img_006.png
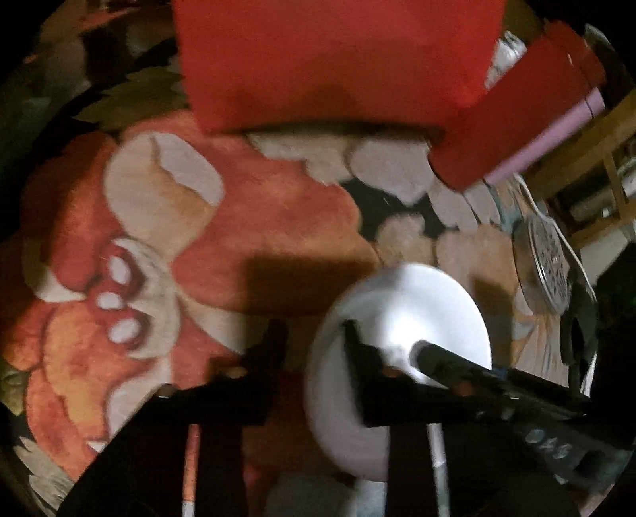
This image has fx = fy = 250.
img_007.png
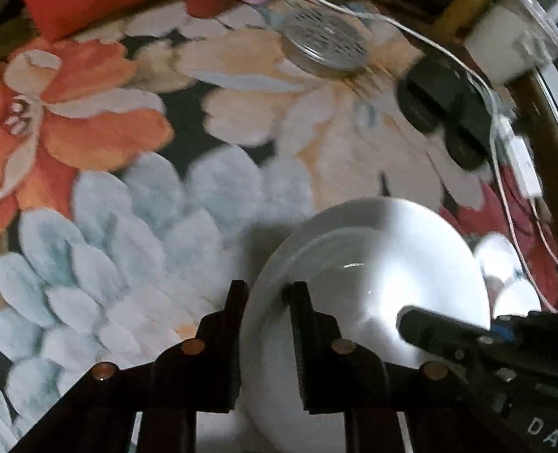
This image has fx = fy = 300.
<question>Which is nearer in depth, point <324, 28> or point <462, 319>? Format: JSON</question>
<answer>{"answer": "point <462, 319>"}</answer>
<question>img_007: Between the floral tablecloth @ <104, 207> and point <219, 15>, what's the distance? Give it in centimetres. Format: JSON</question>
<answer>{"answer_cm": 32.7}</answer>
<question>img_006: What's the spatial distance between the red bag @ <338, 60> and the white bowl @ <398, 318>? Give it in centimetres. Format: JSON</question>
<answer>{"answer_cm": 15.6}</answer>
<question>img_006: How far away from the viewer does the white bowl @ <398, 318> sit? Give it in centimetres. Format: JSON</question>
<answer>{"answer_cm": 12.3}</answer>
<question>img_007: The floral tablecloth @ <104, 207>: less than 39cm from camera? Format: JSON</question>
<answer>{"answer": true}</answer>
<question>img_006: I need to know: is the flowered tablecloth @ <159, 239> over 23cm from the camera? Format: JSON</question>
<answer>{"answer": false}</answer>
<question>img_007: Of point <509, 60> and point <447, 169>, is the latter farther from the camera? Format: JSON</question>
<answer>{"answer": false}</answer>
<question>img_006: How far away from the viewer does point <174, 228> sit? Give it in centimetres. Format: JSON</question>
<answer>{"answer_cm": 13.1}</answer>
